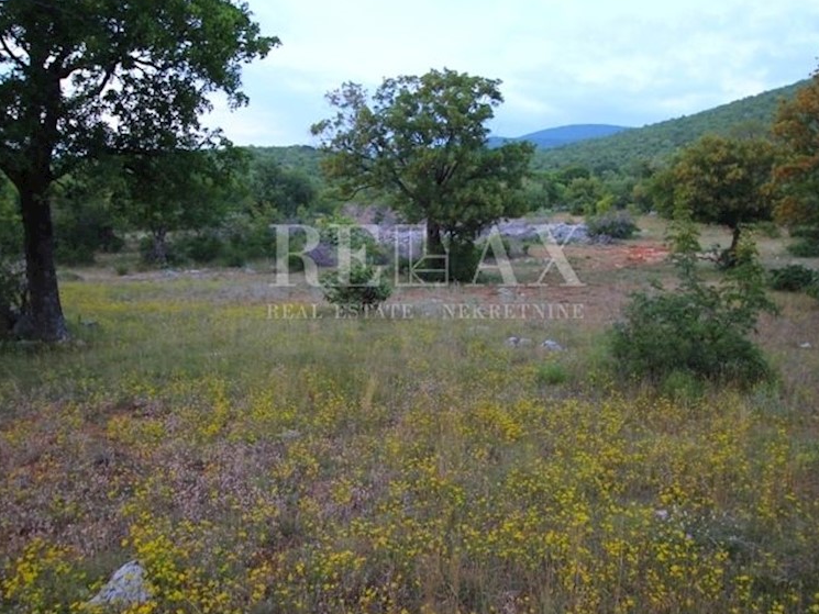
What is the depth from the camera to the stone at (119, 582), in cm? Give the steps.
Edges: (90, 599), (146, 599)
Actual size parallel to the image plane ≈ 33.7 cm
Size in pixels = 146 − 90 = 56 px
Focal length ≈ 570 px
Depth = focal length × actual size ÷ size in pixels = 570 × 33.7 ÷ 56 = 343.0 cm
